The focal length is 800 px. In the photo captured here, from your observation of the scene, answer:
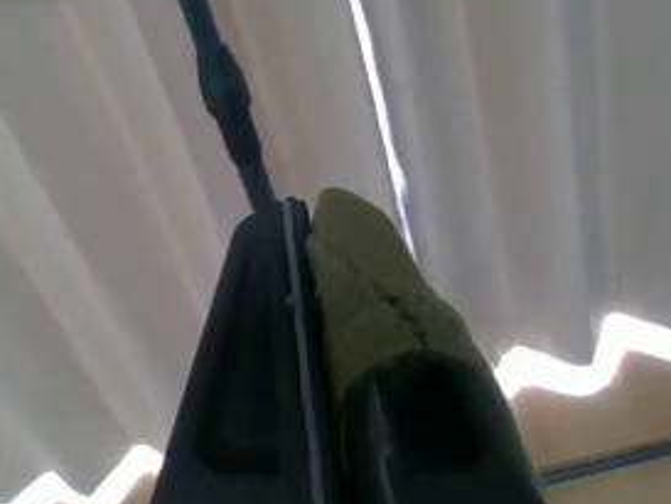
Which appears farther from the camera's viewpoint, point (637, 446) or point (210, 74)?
point (637, 446)

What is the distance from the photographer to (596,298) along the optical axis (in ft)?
3.83

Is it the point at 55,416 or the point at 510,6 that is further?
the point at 55,416

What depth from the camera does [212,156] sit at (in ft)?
2.89

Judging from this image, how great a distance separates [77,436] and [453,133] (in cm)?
74.8

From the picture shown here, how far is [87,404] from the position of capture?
121.0 cm

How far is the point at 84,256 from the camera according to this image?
94.1 cm

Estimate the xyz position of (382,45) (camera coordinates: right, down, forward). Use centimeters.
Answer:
(4.7, -21.4, 83.3)

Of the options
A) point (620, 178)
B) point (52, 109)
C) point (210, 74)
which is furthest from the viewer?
point (620, 178)

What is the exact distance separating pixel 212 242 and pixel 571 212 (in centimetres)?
44.8

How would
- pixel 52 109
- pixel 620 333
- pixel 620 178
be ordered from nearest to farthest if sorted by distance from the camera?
pixel 52 109, pixel 620 178, pixel 620 333

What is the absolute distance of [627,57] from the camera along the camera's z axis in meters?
0.91

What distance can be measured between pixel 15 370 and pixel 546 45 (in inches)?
31.68

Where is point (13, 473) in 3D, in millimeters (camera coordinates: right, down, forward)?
(-523, 360, 1247)

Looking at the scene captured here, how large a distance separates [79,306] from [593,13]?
0.70 metres

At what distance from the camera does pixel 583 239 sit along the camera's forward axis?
1066 millimetres

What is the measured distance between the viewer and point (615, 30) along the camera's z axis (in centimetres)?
88.8

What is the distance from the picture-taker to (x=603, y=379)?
49.36 inches

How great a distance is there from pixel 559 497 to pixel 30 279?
78.3cm

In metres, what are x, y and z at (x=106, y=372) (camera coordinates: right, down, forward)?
(-0.337, 0.177, 1.150)

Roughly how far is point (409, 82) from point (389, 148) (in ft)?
0.28

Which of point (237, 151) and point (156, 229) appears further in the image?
point (156, 229)

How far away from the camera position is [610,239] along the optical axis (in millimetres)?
1093
